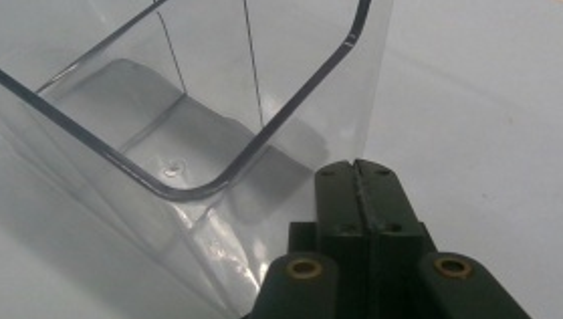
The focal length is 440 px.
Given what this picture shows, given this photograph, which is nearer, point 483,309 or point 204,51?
point 483,309

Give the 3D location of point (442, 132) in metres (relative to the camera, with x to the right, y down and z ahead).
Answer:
(0.065, -0.011, 0.172)

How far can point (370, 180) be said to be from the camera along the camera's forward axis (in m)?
0.101

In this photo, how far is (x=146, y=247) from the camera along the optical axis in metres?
0.152

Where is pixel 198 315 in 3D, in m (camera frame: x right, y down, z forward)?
(-0.023, 0.044, 0.125)

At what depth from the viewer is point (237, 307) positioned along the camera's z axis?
0.404 ft

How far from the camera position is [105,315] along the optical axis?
0.141 metres

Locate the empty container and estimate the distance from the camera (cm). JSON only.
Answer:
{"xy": [178, 122], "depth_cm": 18.3}

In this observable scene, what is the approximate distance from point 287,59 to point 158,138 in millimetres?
67

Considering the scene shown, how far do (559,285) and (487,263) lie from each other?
2.4 cm

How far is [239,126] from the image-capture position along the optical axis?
180mm

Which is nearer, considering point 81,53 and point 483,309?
point 483,309

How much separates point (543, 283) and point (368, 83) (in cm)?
10.1

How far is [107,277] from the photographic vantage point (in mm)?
148

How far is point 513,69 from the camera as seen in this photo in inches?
7.40

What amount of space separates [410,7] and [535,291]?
0.143 metres

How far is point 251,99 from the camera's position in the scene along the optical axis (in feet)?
0.617

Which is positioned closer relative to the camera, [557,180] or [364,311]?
[364,311]
